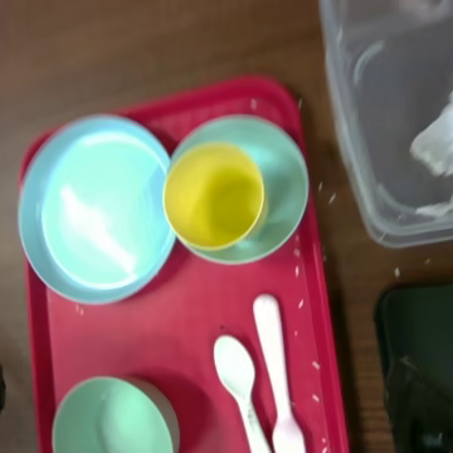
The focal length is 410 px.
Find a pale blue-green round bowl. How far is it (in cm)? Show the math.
Pixel: (95, 232)
Endpoints: (89, 117), (101, 303)
Size in the image = √((101 - 89)² + (303 - 117)²) = 186 px
Real size ≈ 18.8 cm
Distance = focal length × real size / size in the image = 410 × 18.8 / 186 = 41.4 cm
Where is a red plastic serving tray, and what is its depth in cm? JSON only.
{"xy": [145, 337], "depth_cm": 39.9}
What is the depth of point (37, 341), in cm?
42.9
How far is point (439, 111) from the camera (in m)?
0.324
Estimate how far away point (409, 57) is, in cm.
33.4
